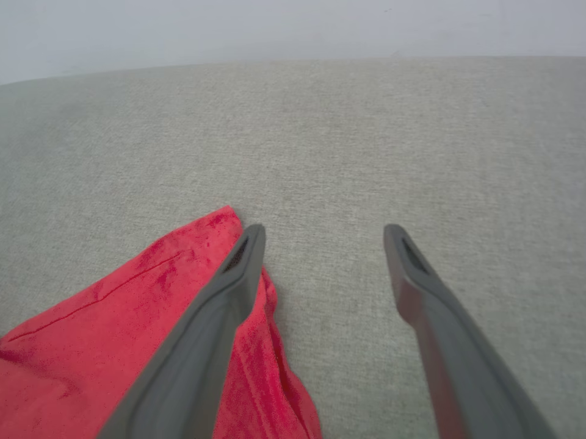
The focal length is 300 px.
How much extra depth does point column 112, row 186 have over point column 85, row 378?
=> Approximately 88 mm
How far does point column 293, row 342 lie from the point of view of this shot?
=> Approximately 166 mm
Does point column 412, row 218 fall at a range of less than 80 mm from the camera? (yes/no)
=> No
